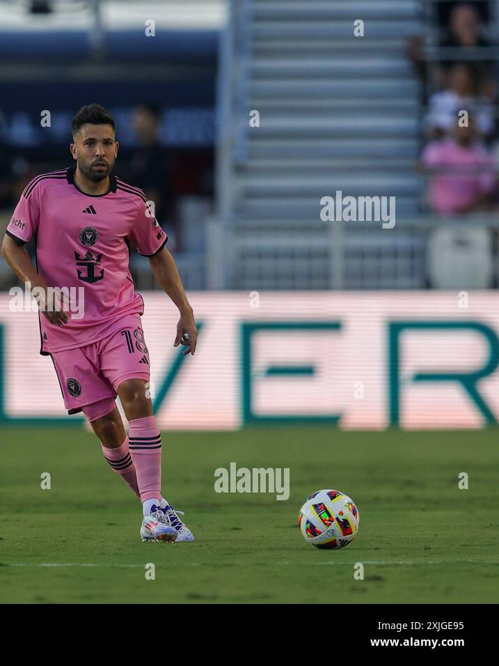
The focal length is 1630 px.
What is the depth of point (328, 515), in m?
7.86
